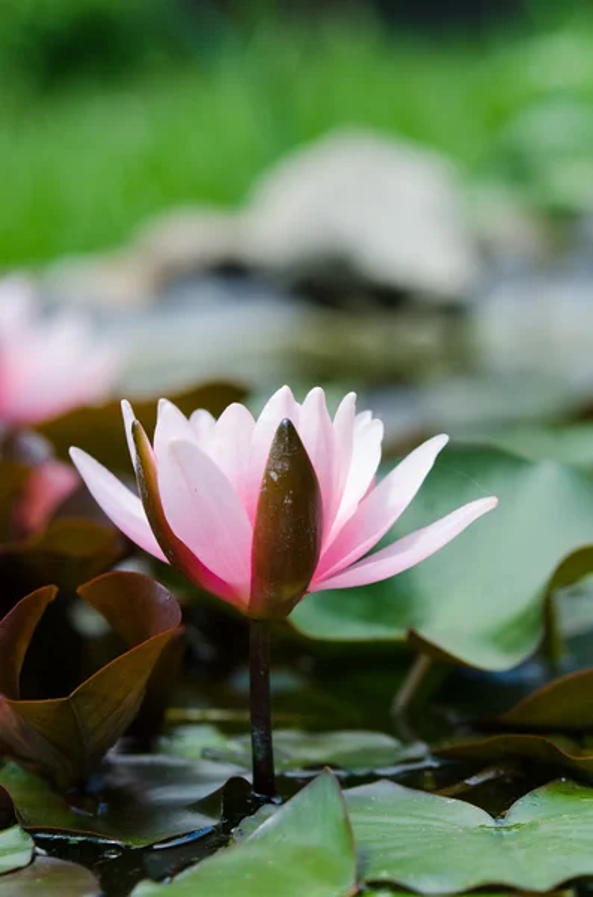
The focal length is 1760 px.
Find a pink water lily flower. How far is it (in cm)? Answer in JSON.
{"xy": [239, 495], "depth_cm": 46.9}
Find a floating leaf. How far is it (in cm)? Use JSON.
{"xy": [302, 748], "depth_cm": 56.0}
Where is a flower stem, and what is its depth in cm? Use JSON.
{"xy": [260, 707], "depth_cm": 48.1}
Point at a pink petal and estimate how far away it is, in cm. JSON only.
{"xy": [408, 549], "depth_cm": 46.9}
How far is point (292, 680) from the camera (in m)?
0.653
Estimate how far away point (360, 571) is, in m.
0.467
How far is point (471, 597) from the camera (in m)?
0.589
